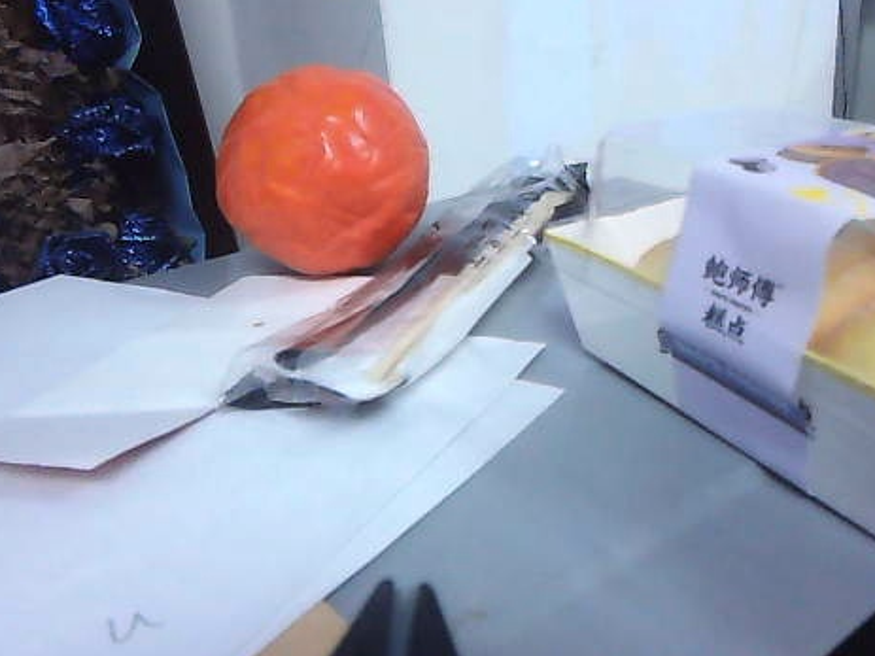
estimated depth of the orange ball near (324,167): 11.2 inches
measured fingertip distance to the box near (832,346): 3.9 inches
L/R of the orange ball near (324,167) w.r.t. gripper: Left
the wrapped packet near (418,297) fingertip range: 7.0 inches
